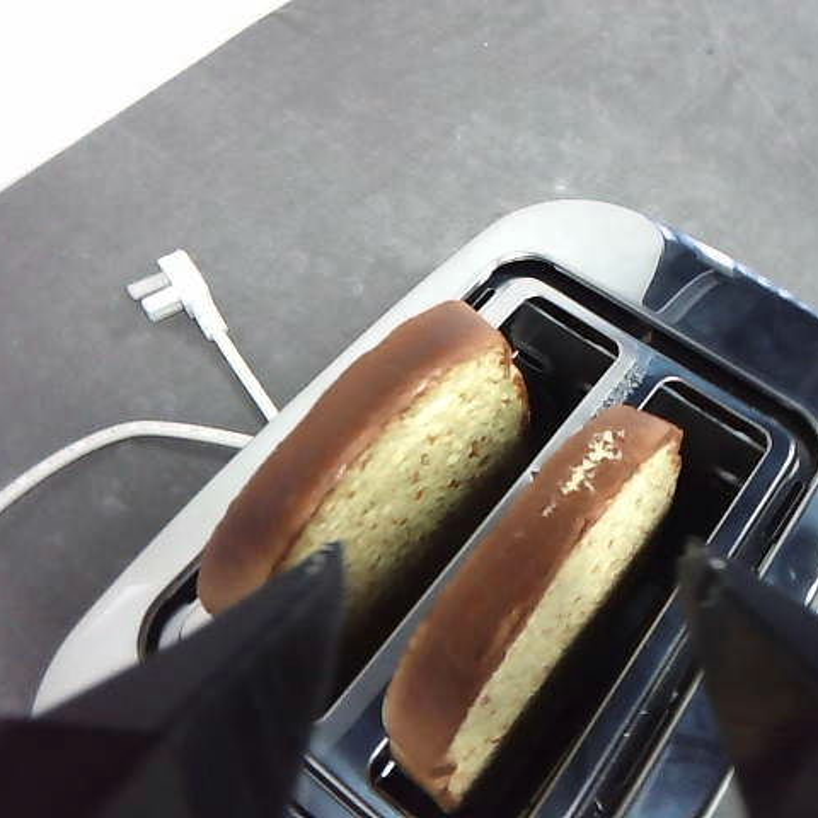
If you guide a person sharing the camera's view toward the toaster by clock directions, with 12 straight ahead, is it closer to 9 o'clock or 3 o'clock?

3 o'clock

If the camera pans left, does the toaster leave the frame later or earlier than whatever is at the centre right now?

earlier

